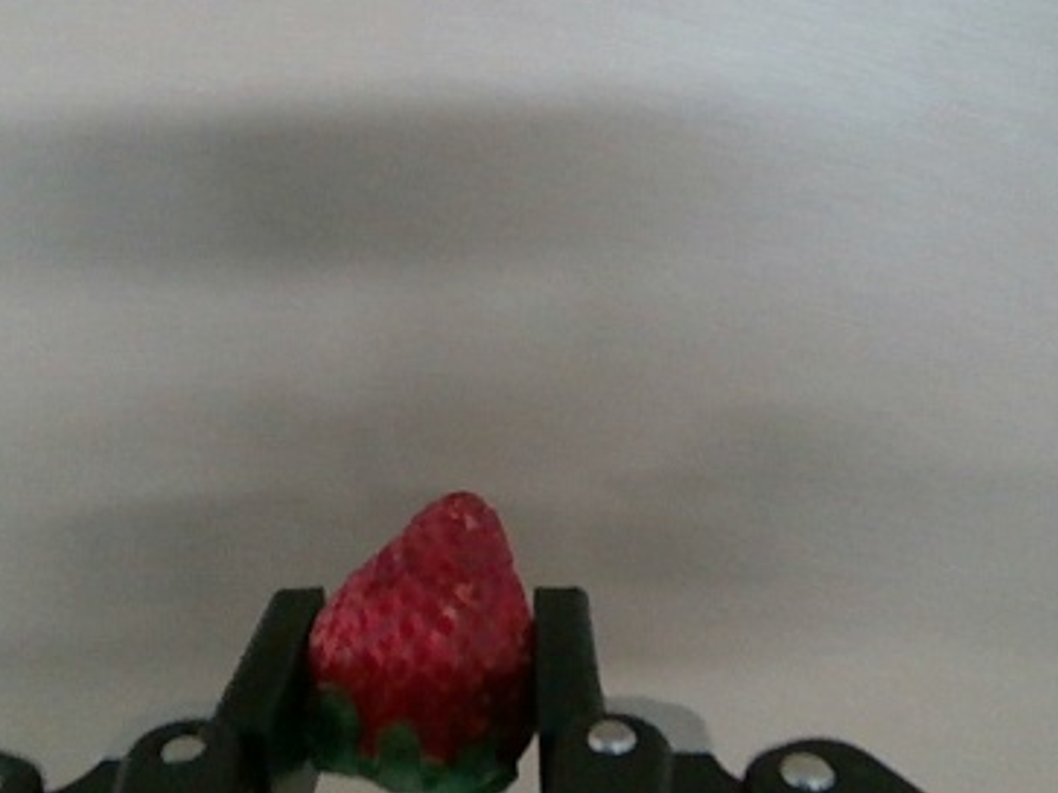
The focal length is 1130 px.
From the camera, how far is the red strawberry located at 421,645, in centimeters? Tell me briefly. In this image, the depth of the red strawberry located at 421,645 is roughly 14.2 cm.
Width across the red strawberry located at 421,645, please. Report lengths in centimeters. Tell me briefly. In reality, the red strawberry located at 421,645 is 2.9 cm wide.
